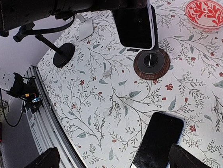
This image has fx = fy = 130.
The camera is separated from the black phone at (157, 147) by 9.3 inches.
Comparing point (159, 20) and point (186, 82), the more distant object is point (159, 20).
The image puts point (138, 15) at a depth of 8.0 inches.
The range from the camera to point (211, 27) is 8.8 inches.
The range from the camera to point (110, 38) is 16.9 inches.
